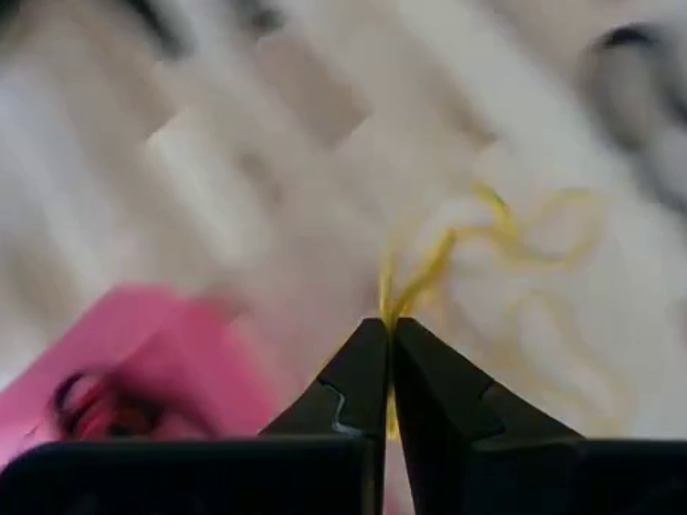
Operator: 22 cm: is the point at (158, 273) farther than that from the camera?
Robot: Yep
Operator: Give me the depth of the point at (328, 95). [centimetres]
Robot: About 31.4 cm
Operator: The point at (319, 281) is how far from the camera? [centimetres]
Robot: About 30.5 cm
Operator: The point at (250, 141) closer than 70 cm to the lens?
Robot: Yep
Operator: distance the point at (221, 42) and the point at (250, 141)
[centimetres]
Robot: About 7.8 cm
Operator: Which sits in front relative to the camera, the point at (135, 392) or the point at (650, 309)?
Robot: The point at (650, 309)
